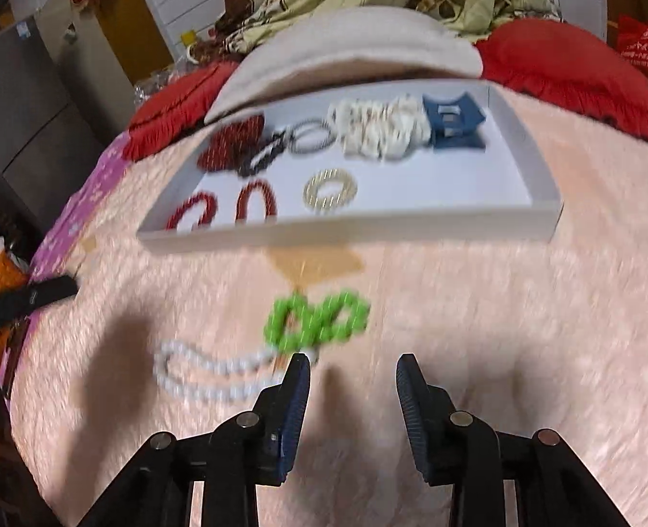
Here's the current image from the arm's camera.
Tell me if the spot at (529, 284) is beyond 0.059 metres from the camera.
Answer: Yes
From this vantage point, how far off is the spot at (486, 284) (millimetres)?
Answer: 147
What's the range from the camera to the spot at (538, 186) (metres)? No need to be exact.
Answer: 0.16
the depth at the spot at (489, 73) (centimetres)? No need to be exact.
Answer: 30
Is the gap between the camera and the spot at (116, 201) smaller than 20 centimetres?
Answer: No
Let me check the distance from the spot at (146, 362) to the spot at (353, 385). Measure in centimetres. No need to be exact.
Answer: 16
